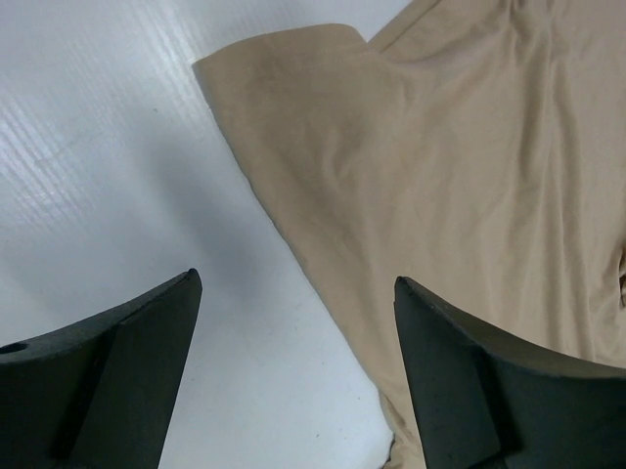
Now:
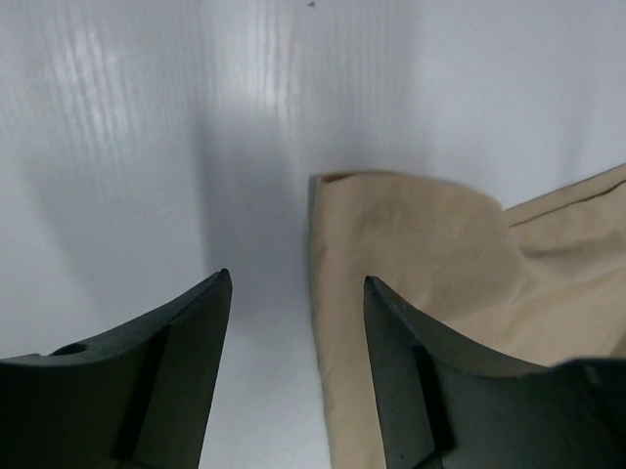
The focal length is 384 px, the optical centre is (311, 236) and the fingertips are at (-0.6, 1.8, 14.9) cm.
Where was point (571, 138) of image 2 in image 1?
out of view
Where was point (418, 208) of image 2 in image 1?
[290, 58]
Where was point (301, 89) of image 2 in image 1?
out of view
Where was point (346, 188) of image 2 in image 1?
[222, 60]
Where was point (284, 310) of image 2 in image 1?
[222, 187]
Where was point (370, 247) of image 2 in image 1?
[268, 108]
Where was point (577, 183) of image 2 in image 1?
out of view
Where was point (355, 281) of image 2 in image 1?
[270, 144]
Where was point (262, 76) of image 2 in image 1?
out of view
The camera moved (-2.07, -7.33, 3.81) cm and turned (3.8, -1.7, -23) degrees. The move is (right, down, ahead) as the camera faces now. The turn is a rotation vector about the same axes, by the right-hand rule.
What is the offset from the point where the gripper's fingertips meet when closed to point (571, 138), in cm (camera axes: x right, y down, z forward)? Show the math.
Match in image 1: out of view, so can't triangulate
Depth ≈ 21.2 cm
Right of the camera ≈ 14.6 cm
Down from the camera ≈ -5.5 cm
Offset = (right, down, depth) - fingertips = (14.6, -5.5, 21.2) - (-0.6, 1.8, 14.9) = (15.2, -7.3, 6.3) cm
Between the fingers? no
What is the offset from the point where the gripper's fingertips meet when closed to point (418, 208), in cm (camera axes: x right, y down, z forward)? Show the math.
Match in image 1: (290, 58)
Lens distortion: small
Corrected for the turn = (290, 58) rotated by (-3.8, 1.7, 23) degrees = (366, 95)
Parallax in y = 95 - 208 = -113 px
Pixels from centre = 95 - 236 = -141 px
Depth = (focal length × move down - pixels from centre × move ahead) / parallax = (384 × (-7.33) - (-141) × 3.81) / (-113) = (-2814.72 - (-537.21)) / (-113) = -2277.51 / (-113) = 20.2 cm
Right of the camera = (x - centre x) × depth / focal length = (418 - 311) × 20.2 / 384 = 5.6 cm
Down from the camera = (y - centre y) × depth / focal length = (208 - 236) × 20.2 / 384 = -1.5 cm
Offset = (right, down, depth) - fingertips = (5.6, -1.5, 20.2) - (-0.6, 1.8, 14.9) = (6.2, -3.3, 5.3) cm
Between the fingers? no
